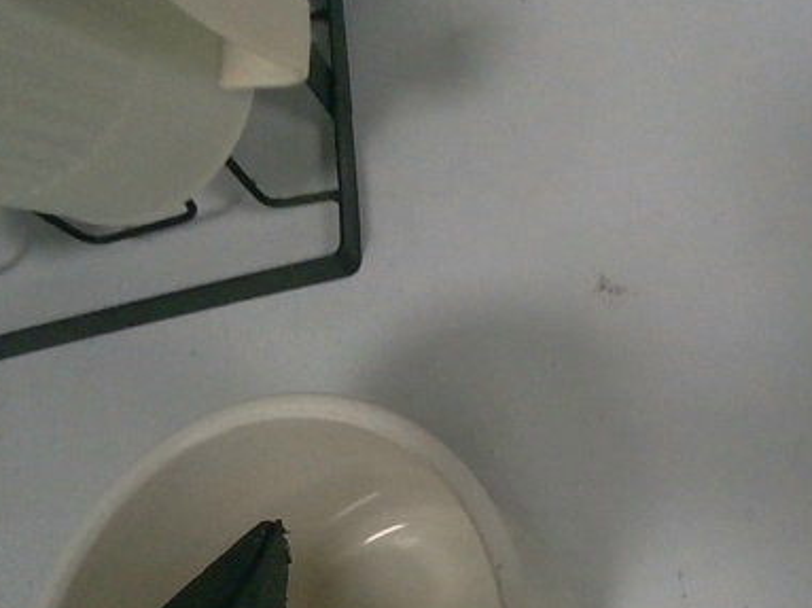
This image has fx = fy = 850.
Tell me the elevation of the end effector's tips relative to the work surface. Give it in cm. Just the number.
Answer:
12.6
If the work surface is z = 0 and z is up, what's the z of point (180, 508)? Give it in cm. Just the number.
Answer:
7.2
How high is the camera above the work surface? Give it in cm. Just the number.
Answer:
22.7
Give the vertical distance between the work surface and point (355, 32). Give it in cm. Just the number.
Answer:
0.0
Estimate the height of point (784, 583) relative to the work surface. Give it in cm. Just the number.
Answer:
0.0
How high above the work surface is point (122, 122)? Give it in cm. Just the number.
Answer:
10.1
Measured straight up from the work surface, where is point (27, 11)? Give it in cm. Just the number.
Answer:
13.5
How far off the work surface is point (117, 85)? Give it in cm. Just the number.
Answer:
10.9
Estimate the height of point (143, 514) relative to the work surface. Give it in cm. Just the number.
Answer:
7.9
